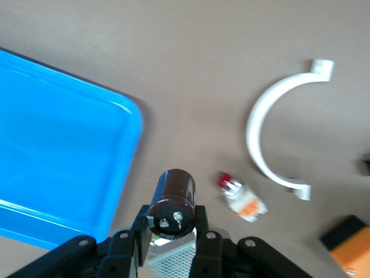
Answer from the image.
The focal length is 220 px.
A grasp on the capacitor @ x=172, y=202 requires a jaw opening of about 2.8 centimetres.
